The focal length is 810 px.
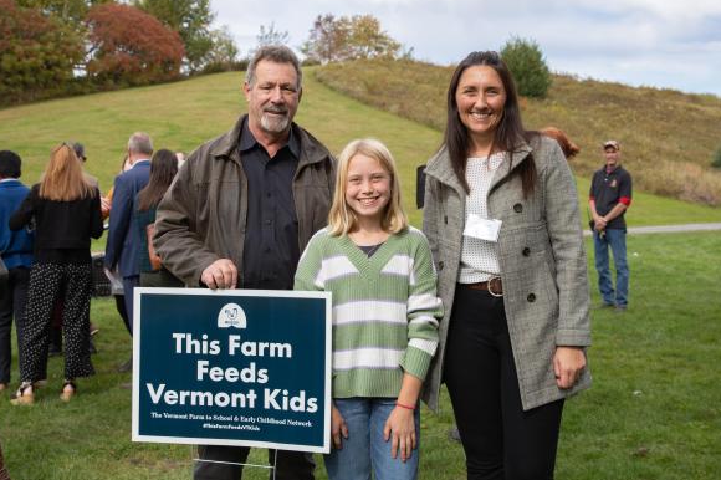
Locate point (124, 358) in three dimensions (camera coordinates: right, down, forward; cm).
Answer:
(-259, 131, 894)

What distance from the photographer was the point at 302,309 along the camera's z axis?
10.7 ft

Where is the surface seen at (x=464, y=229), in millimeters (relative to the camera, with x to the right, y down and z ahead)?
(424, -43, 3313)

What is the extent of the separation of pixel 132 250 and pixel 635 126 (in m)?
45.9

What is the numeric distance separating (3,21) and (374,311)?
169 feet

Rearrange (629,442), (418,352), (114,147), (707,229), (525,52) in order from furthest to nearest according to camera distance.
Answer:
(525,52)
(114,147)
(707,229)
(629,442)
(418,352)

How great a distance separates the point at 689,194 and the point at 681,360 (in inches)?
1062

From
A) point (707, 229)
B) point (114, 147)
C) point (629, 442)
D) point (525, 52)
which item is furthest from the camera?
point (525, 52)

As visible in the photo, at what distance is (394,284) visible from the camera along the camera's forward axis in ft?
10.5

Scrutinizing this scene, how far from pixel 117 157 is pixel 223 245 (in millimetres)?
28244

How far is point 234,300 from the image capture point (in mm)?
3355

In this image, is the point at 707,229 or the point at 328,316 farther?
the point at 707,229

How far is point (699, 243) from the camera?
20099 mm

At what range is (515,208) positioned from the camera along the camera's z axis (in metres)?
3.25

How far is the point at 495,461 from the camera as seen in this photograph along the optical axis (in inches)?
136

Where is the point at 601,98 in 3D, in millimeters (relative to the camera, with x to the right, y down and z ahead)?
(16695, -9793, 56293)

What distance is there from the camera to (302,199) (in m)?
3.64

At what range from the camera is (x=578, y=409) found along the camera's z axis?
6717 millimetres

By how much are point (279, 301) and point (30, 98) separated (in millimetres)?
49750

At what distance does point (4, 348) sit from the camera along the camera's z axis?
25.3 feet

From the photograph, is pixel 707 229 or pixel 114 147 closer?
pixel 707 229

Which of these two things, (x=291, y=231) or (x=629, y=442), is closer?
(x=291, y=231)

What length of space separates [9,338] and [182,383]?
5.05m
